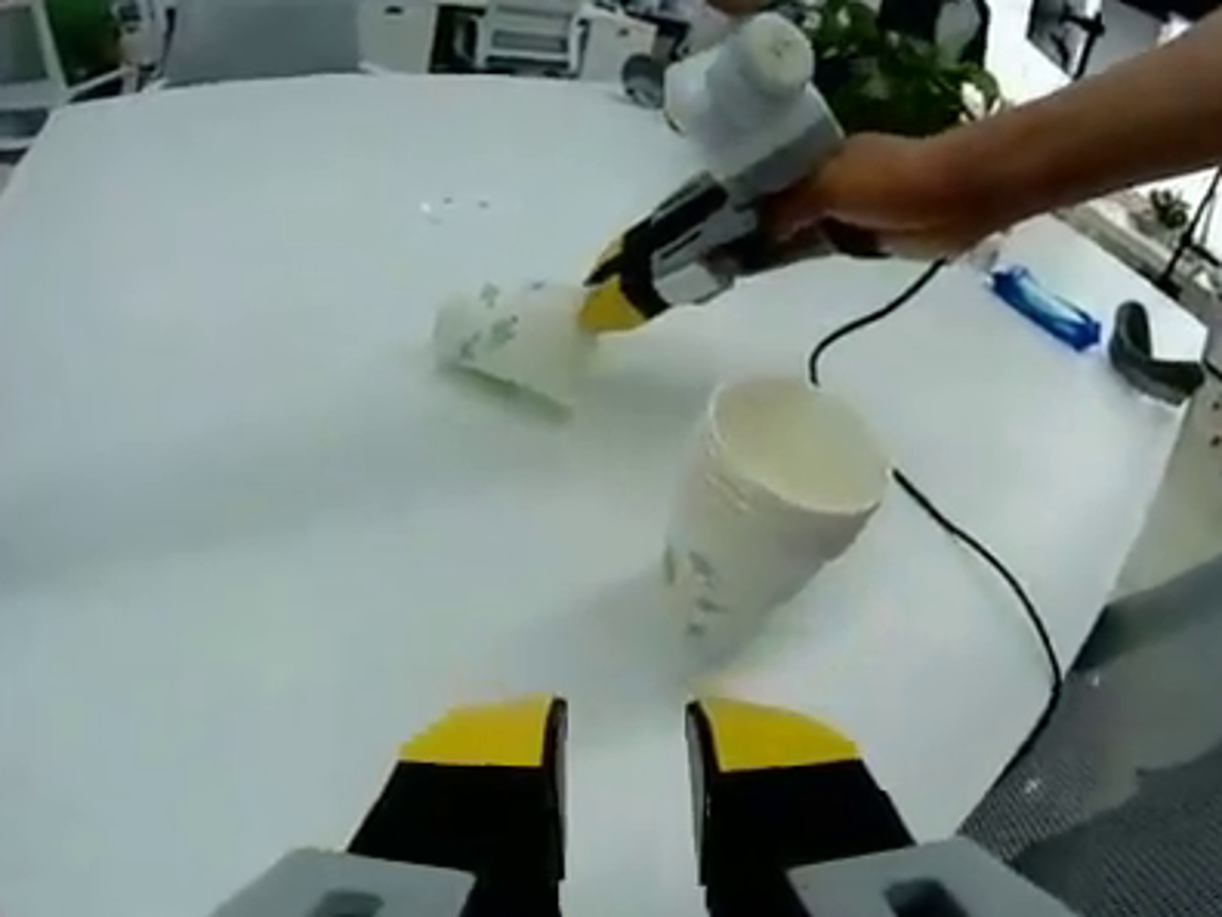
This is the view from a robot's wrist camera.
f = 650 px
Operator: Picture a shutter sliding down over the image from the top. Which gets covered first: the paper cup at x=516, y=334 or the green plant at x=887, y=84?
Robot: The green plant.
Operator: Is `depth(the paper cup) - depth(the green plant)` positive or negative?
Robot: Negative.
Operator: Would nudging the camera rightward bring the green plant closer to the middle of the view?
Robot: Yes.
Operator: If the green plant were nudged slightly rightward in the image, would it get farther sideways from the paper cup?
Robot: Yes.
Operator: Reading the photo as a north-up map, which of the green plant or the paper cup would you reach first when walking in from its southern edge?
Robot: The paper cup.
Operator: If the true camera distance of the green plant were mistakenly recorded as the distance of the paper cup, would the recorded value for the paper cup be too low or too high?
Robot: Too high.
